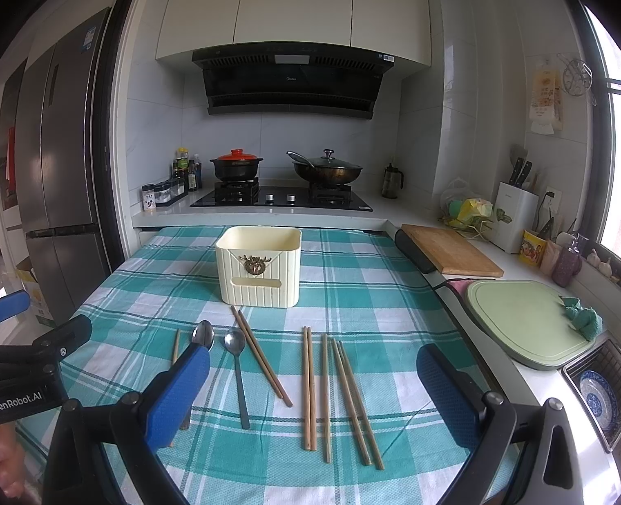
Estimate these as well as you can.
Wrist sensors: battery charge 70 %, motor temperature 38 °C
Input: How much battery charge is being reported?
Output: 70 %
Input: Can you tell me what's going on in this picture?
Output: A robot's grippers are in view over a table with chopsticks, spoons and a cream container, with a stove and cookware in the background.
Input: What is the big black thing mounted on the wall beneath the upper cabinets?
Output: It is a range hood.
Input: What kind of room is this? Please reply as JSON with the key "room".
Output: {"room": "kitchen"}
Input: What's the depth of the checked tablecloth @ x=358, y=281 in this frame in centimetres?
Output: About 60.5 centimeters
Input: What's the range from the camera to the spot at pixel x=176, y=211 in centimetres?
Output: About 90.1 centimeters
